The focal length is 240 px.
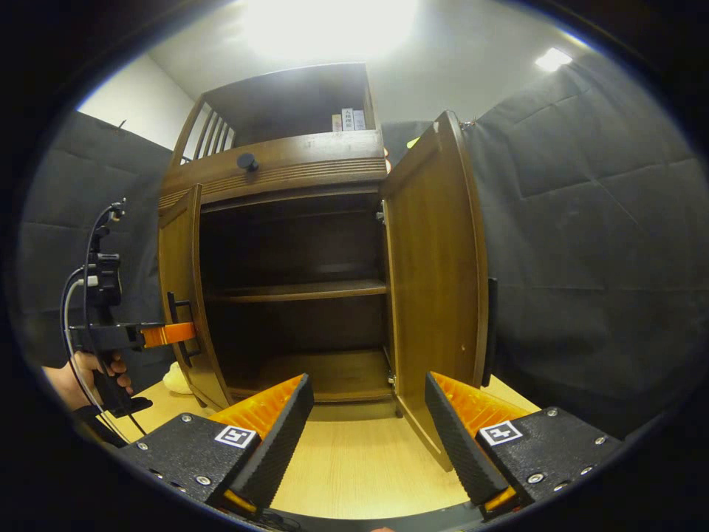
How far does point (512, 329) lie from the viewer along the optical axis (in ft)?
2.728

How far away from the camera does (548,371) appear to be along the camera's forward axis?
1.932 feet

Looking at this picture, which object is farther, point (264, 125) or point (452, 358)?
point (264, 125)

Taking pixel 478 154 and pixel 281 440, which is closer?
pixel 281 440

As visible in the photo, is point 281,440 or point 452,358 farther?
point 452,358

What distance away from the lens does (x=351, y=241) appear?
2.693 feet

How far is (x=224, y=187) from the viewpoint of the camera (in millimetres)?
432

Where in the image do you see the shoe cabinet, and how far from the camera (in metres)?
[292,244], 0.817 metres

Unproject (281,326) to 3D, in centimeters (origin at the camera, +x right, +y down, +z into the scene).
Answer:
(-28.4, 26.2, 85.1)

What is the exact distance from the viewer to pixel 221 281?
75.4cm

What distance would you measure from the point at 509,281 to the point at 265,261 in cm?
100.4

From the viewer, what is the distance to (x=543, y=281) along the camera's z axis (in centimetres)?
68.7

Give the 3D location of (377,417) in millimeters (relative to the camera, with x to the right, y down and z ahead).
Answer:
(54, 460, 512)

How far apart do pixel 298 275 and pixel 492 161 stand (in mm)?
1093

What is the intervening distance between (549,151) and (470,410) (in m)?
1.025

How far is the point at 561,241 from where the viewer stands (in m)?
0.602

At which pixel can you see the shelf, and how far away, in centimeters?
(300, 290), 51.1 centimeters

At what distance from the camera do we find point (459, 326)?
8.21 inches

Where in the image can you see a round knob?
[247, 160]

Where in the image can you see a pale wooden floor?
(351, 458)

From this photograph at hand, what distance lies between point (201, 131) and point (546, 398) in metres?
1.689
